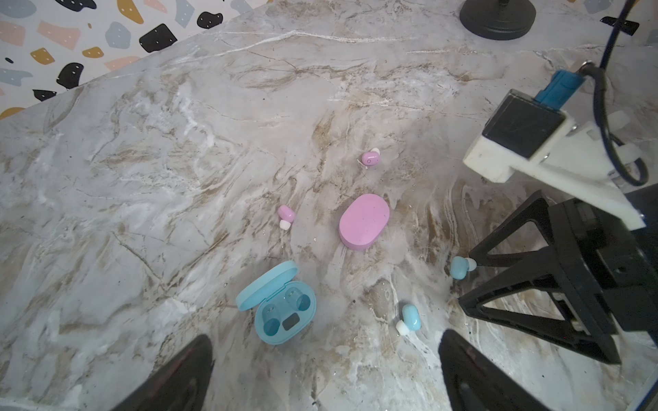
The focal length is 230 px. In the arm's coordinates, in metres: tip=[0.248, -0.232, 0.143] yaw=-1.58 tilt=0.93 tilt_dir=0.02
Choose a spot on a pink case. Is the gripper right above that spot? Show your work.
Pink case: at (364, 219)
Spot straight below the gripper: (328, 344)
Gap right in the image ~ 0.039 m
Gap up in the image ~ 0.105 m
Image right, in the arm's axes = (cos(yaw), sin(yaw)) = (cos(-1.58), sin(-1.58)) = (-0.009, -1.000)
Image up, in the arm's axes = (-sin(yaw), cos(yaw)) = (1.000, -0.009)
Move = gap right * image right + gap up * image up = 0.039 * (-0.009, -1.000) + 0.105 * (1.000, -0.009) = (0.105, -0.040) m
Target = tip + move = (0.248, -0.232) + (0.105, -0.040) = (0.353, -0.272) m
Distance to move = sqrt(0.105**2 + (-0.040)**2) = 0.112 m
Lined up (within 0.02 m)? 0.112 >= 0.02, so no
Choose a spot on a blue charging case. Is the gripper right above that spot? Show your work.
Blue charging case: at (284, 297)
Spot straight below the gripper: (328, 344)
Gap right in the image ~ -0.040 m
Gap up in the image ~ 0.038 m
Image right, in the arm's axes = (cos(yaw), sin(yaw)) = (cos(-1.58), sin(-1.58)) = (-0.009, -1.000)
Image up, in the arm's axes = (-sin(yaw), cos(yaw)) = (1.000, -0.009)
Move = gap right * image right + gap up * image up = -0.040 * (-0.009, -1.000) + 0.038 * (1.000, -0.009) = (0.038, 0.040) m
Target = tip + move = (0.248, -0.232) + (0.038, 0.040) = (0.286, -0.192) m
Distance to move = sqrt(0.038**2 + 0.040**2) = 0.055 m
Lined up (within 0.02 m)? 0.055 >= 0.02, so no
